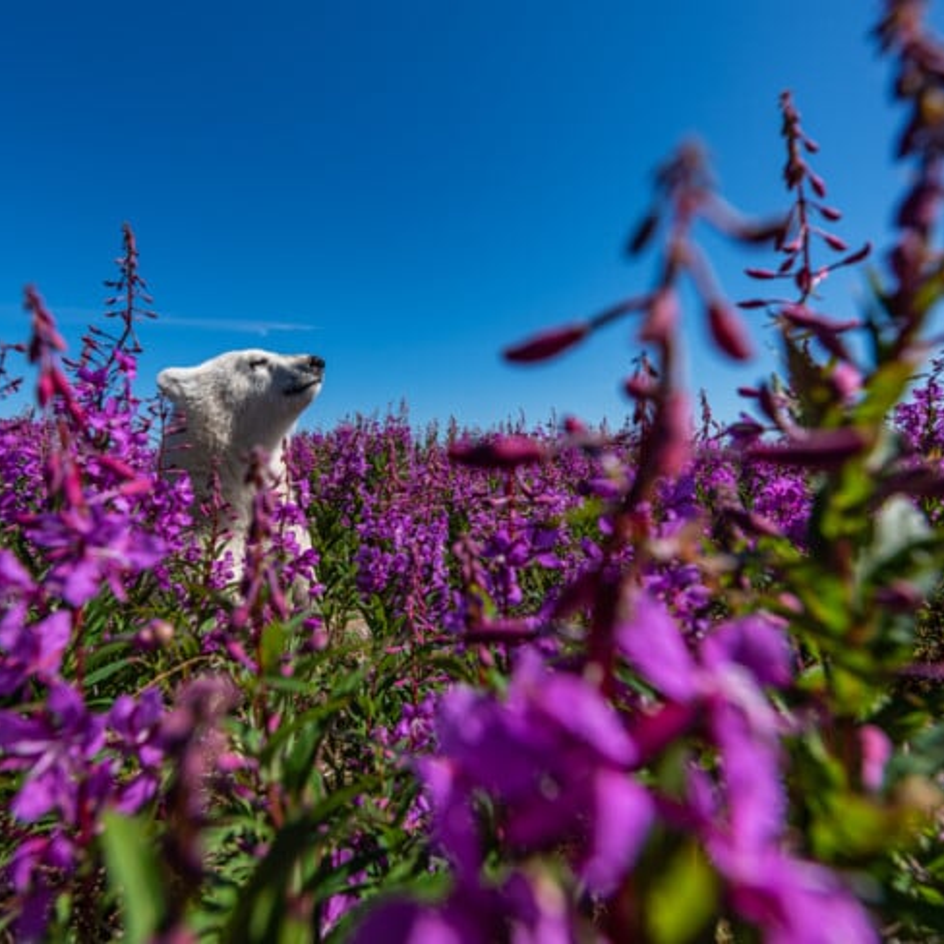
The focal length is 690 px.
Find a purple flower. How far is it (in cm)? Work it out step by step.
Pixel: (540, 774)
Endpoints: (438, 718), (645, 830)
Size in pixels = sqrt((645 - 438)**2 + (830 - 718)**2) = 235 px
Actual size ~ 3.0 cm
Depth = focal length * actual size / size in pixels = 690 * 3.0 / 235 = 8.8 cm
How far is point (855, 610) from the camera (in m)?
0.107
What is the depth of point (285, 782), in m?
0.129
